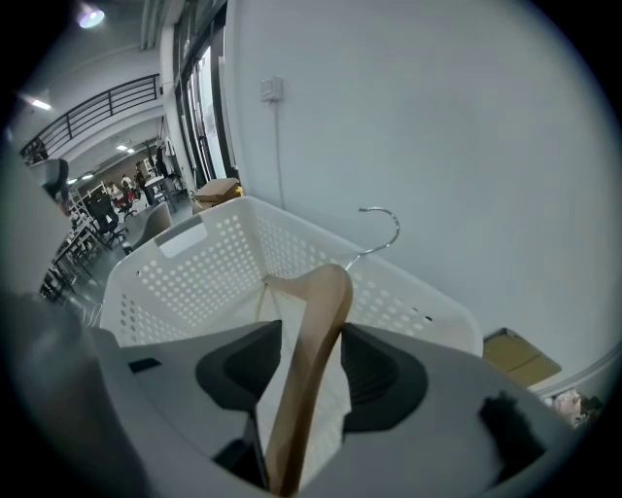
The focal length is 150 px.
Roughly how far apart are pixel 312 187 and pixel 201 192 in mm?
806

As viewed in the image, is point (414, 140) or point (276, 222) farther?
point (414, 140)

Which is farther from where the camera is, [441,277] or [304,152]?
[304,152]

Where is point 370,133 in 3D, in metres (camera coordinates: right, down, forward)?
(0.148, -0.300, 0.305)

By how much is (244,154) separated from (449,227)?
3.133 feet

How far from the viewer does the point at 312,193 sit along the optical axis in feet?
1.801

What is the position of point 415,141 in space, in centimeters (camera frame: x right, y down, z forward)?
(23.5, -25.0, 25.0)

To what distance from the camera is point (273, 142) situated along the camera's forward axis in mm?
527

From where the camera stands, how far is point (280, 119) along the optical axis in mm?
442

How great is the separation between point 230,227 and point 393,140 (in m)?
0.412

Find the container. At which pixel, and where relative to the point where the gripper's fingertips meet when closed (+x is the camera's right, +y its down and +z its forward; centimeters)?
(193, 272), offset (-20.6, -1.3, 11.2)

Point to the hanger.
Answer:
(326, 291)

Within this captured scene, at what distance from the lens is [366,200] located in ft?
1.380

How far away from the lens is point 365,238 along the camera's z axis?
19.57 inches

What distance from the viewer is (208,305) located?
25.9 cm

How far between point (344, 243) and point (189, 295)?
28.9 centimetres

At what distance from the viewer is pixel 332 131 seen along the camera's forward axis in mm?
364

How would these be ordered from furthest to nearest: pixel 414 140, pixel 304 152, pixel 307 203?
pixel 307 203, pixel 304 152, pixel 414 140

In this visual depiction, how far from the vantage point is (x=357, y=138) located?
1.097 ft
